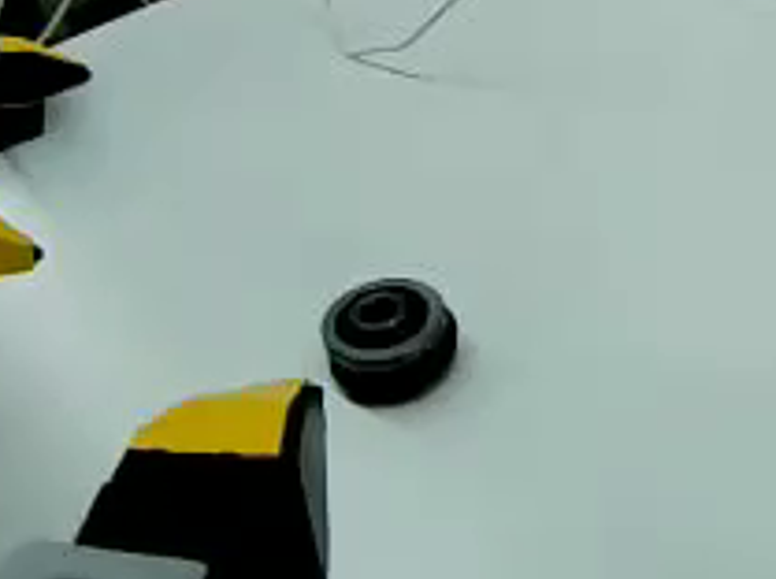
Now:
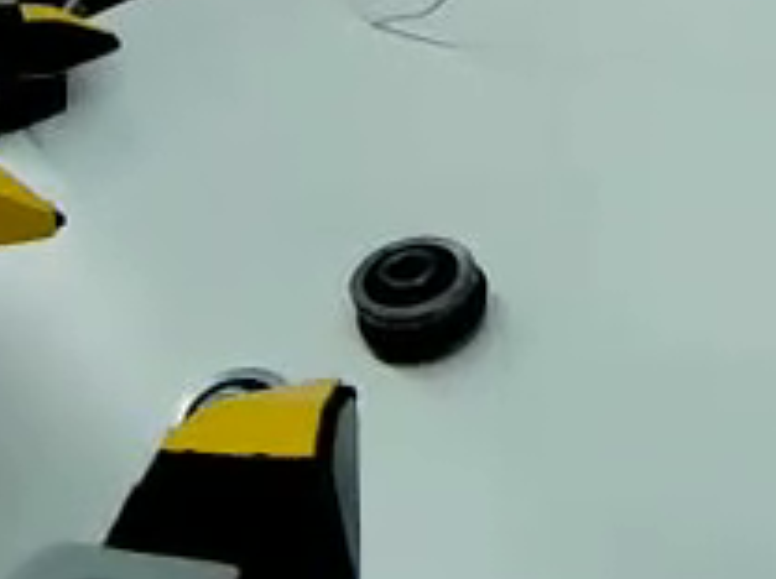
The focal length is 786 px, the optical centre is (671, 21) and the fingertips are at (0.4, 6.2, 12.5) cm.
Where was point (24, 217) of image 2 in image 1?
[2, 250]
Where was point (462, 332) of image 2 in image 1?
[435, 373]
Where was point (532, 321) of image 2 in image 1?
[512, 355]
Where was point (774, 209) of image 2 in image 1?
[750, 251]
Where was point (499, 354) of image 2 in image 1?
[476, 393]
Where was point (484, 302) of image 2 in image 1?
[455, 345]
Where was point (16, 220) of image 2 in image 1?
out of view
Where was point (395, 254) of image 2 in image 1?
[366, 296]
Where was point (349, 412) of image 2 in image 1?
[316, 414]
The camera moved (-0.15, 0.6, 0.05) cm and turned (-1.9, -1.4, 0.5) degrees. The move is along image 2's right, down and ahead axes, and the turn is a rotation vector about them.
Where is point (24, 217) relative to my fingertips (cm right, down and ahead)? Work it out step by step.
Same point in image 1: (2, 250)
Lens distortion: too large to triangulate
Estimated depth ≈ 15.4 cm
Right of the camera ≈ -17.5 cm
Down from the camera ≈ 5.3 cm
From the fingertips = (right, down, depth) - fingertips = (-17.5, 5.3, 15.4) - (0.4, 6.2, 12.5) = (-17.9, -0.9, 2.9) cm
Between the fingers? no
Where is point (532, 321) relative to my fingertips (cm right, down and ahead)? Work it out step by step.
Same point in image 1: (512, 355)
Lens distortion: too large to triangulate
Estimated depth ≈ 22.9 cm
Right of the camera ≈ -4.3 cm
Down from the camera ≈ 9.3 cm
From the fingertips = (right, down, depth) - fingertips = (-4.3, 9.3, 22.9) - (0.4, 6.2, 12.5) = (-4.7, 3.1, 10.4) cm
Between the fingers? no
